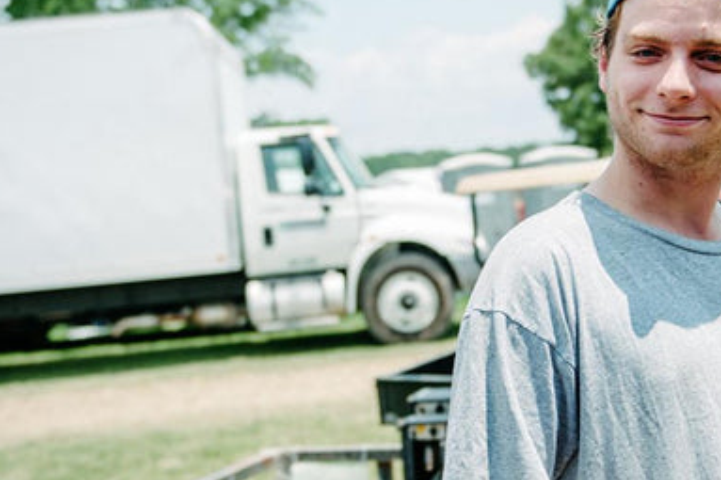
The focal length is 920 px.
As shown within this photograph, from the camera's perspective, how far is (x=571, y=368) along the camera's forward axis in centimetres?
119

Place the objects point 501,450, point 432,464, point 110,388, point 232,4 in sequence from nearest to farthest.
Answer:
point 501,450
point 432,464
point 110,388
point 232,4

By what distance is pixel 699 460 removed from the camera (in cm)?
119

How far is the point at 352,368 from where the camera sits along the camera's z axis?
10.5 m

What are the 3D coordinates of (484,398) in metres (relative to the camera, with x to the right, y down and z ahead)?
(0.16, 0.20, 1.18)

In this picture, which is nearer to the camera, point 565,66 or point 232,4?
point 232,4

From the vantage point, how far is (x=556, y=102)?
49.1 meters

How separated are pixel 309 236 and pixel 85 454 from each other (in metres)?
5.19

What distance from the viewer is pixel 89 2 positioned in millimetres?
36736

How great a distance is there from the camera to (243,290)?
13.0m

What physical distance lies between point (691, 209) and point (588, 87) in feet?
154

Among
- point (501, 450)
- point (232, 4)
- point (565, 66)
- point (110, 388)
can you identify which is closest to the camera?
point (501, 450)

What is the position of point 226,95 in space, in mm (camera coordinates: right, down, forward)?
(-1766, -1932, 12561)

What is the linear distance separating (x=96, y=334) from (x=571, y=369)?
14.9 meters

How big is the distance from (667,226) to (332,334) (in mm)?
12771

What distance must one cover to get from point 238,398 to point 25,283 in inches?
169

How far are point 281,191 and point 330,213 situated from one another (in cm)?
72

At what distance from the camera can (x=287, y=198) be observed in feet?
40.6

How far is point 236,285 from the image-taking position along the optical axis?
12.9 meters

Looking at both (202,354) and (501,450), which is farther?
(202,354)

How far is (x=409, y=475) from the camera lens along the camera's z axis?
11.9 ft

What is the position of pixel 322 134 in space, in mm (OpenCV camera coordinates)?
(-488, -1405, 12431)

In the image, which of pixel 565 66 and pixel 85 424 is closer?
pixel 85 424
